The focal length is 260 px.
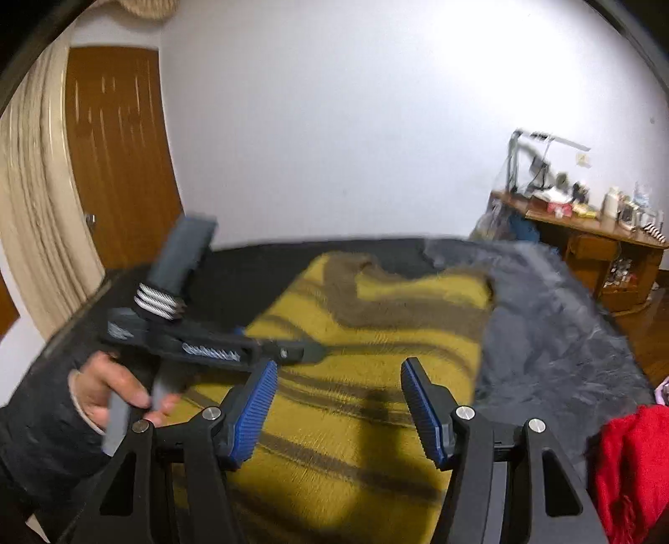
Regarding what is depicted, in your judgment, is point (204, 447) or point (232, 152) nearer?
point (204, 447)

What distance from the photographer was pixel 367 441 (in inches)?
4.54

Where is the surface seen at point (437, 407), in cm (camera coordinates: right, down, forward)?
(3.5, 4.3, 7.9)

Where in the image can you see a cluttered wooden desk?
[585, 226]

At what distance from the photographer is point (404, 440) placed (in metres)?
0.11

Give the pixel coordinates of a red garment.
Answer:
(626, 460)

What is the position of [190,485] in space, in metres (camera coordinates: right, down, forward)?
(-0.037, 0.050, 0.042)

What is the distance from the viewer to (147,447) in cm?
5.1

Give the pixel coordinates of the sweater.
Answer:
[376, 334]

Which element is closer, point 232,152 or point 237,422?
point 237,422

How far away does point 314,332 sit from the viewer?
0.18 meters

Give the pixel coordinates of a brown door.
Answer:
[121,155]

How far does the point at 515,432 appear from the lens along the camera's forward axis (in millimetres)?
62

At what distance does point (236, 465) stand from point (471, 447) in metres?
0.07

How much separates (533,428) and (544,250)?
1.559ft

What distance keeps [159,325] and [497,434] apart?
16.3 cm

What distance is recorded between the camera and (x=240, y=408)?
7.9 cm

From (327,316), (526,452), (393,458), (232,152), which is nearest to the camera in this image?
(526,452)

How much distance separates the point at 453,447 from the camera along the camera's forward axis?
6.3cm

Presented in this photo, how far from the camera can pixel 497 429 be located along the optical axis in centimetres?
6.4

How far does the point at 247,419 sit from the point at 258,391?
0.01m
